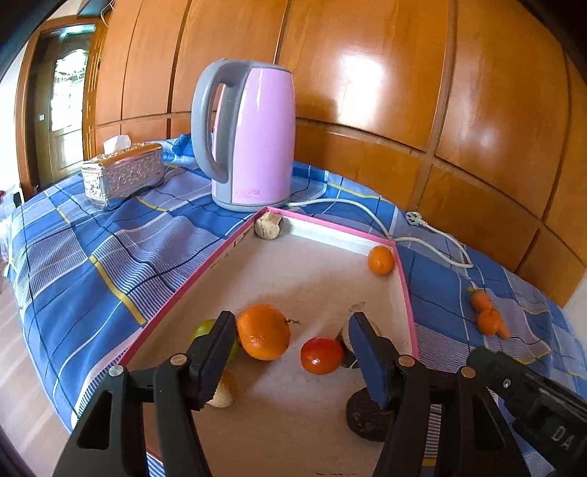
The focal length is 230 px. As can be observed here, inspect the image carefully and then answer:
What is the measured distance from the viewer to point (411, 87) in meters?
0.32

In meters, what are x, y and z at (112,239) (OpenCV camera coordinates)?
(-0.238, -0.022, 0.229)

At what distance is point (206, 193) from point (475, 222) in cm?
59.7

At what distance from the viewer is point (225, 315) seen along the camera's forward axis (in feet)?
0.34

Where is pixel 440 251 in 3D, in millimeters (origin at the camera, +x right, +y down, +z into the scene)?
(271, -7, 345)

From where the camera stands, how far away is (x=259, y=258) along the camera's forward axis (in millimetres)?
256

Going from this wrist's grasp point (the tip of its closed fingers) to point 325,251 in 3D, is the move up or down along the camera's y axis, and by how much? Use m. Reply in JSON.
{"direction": "up", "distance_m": 0.039}

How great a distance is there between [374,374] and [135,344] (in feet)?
0.45

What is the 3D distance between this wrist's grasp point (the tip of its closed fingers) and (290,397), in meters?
0.06

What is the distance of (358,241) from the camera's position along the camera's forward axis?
0.948 feet

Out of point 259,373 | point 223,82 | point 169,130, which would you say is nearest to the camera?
point 259,373

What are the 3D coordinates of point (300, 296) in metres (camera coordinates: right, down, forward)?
(0.008, 0.040, 0.217)

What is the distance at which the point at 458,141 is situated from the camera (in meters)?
0.34

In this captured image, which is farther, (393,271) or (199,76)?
(199,76)

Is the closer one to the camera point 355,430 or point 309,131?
point 355,430

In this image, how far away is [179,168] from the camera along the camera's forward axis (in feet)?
1.60

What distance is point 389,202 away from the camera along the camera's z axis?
44.6 centimetres

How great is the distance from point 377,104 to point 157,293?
1.657 ft

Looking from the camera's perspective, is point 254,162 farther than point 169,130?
No

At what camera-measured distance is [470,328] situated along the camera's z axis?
216 mm

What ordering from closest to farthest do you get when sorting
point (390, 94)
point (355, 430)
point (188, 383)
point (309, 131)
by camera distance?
point (188, 383) → point (355, 430) → point (390, 94) → point (309, 131)

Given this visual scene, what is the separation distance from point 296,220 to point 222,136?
0.16m

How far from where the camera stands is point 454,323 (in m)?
0.22

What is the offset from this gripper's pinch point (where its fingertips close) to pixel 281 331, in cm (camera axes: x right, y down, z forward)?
(-0.6, 1.5, 1.2)

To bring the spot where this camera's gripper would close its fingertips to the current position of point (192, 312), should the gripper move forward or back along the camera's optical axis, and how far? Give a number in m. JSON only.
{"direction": "forward", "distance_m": 0.038}

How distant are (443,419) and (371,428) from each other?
2.59 inches

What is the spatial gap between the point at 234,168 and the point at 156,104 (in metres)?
0.60
